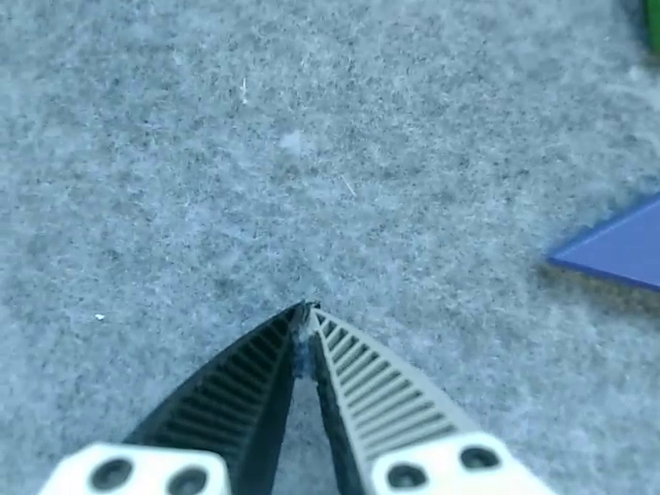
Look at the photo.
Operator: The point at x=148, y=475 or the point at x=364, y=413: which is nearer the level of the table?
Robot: the point at x=364, y=413
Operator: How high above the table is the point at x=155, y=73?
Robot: 0 mm
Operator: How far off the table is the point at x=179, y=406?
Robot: 46 mm
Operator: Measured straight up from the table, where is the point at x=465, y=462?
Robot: 52 mm
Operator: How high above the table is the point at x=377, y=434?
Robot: 46 mm
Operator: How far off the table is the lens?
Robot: 130 mm
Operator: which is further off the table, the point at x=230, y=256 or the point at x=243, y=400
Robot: the point at x=243, y=400
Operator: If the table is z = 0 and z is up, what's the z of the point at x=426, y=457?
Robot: 54 mm
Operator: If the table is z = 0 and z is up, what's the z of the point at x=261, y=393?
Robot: 35 mm
